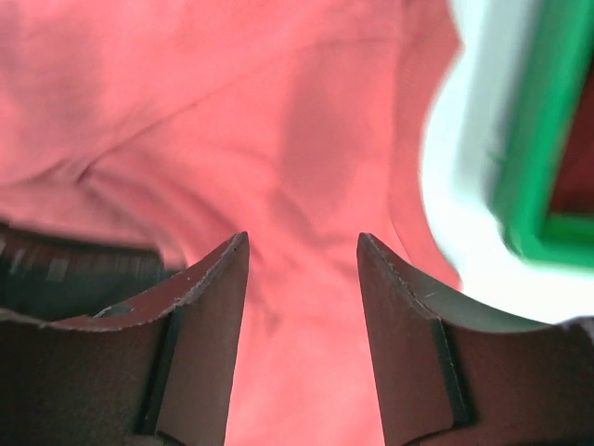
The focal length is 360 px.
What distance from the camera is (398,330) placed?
92 millimetres

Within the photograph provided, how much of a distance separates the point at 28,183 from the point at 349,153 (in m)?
0.233

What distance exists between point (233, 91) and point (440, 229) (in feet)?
0.558

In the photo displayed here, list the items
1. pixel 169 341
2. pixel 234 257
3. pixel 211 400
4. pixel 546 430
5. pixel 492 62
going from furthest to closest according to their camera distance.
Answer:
pixel 492 62 > pixel 234 257 > pixel 211 400 > pixel 169 341 > pixel 546 430

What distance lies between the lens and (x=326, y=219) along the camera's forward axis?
26.4 centimetres

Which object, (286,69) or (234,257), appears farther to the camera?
(286,69)

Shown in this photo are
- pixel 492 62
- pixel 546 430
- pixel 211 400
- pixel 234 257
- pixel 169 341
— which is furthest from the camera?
pixel 492 62

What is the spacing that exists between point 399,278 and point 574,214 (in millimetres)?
200

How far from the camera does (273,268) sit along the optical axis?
0.271 metres

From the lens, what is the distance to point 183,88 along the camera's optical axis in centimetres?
25.4

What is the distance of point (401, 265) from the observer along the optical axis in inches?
4.33

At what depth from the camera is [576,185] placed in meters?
0.232

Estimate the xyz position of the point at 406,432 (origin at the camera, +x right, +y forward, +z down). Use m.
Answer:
(0.026, 0.086, 0.053)

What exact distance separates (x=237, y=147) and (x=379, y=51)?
0.114 m

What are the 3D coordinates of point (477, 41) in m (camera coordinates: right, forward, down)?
(0.117, 0.238, -0.110)

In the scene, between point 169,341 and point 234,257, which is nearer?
point 169,341

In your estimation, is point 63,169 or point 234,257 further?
point 63,169

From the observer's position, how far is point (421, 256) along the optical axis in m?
0.254

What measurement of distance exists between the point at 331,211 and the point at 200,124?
4.34 inches

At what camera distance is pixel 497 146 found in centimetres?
24.0

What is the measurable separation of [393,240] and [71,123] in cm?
24.1

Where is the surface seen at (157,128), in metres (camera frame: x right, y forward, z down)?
(-0.099, 0.259, -0.058)

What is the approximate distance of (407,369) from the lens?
0.275 feet
